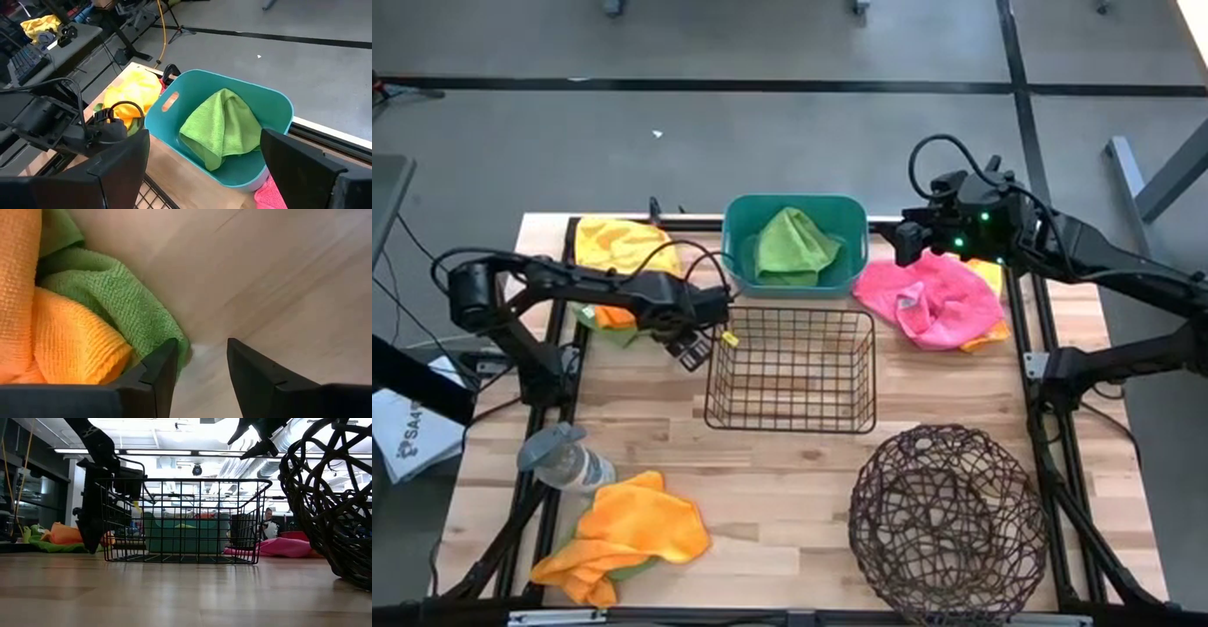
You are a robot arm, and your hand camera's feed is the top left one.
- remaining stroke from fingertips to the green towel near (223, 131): 9.5 inches
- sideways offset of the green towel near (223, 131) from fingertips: right 2.3 inches
